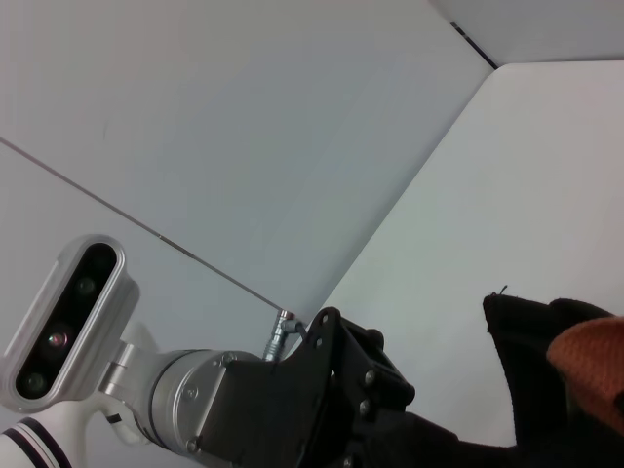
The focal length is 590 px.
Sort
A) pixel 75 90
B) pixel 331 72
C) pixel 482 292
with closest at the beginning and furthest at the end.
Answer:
pixel 482 292 < pixel 75 90 < pixel 331 72

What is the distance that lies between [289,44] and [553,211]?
1.169 feet

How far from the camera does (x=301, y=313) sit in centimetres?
77.5

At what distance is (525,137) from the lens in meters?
0.619

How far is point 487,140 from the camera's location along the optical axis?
67.4cm

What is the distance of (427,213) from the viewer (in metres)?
0.680

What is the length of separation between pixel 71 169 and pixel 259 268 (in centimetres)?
24.5

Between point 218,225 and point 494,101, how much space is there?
36.5 cm

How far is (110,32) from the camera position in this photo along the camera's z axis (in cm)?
62.1

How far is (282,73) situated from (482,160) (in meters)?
0.251

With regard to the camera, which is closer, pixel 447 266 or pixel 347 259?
pixel 447 266

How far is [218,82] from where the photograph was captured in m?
0.672

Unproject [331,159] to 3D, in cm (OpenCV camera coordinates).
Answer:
(1.7, -9.6, 74.3)

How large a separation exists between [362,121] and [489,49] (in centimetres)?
18.8

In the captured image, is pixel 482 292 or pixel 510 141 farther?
pixel 510 141

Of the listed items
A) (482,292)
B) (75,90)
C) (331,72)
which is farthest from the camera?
(331,72)

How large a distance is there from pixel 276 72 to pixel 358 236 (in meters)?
0.233

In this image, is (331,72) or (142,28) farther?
(331,72)

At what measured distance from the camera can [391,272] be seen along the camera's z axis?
0.663 metres

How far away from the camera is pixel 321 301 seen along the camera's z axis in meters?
0.780

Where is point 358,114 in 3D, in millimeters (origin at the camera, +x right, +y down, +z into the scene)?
(50, -152, 742)

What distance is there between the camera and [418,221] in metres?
0.683

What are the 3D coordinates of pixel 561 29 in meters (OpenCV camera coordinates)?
(0.249, -0.212, 0.612)
